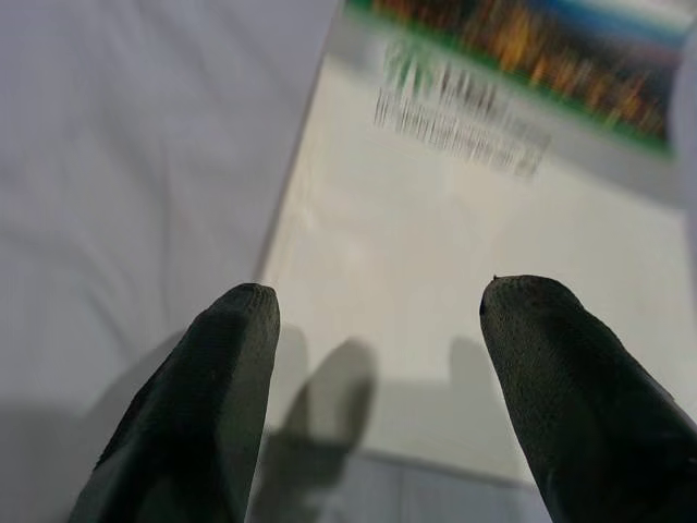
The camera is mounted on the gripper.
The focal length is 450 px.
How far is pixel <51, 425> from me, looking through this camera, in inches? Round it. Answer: 4
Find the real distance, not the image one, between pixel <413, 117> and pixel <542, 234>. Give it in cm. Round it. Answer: 6
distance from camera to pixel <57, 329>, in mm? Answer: 107
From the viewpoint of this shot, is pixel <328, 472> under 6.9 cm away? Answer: No
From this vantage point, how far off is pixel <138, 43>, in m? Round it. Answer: 0.13
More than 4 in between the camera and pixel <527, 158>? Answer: Yes
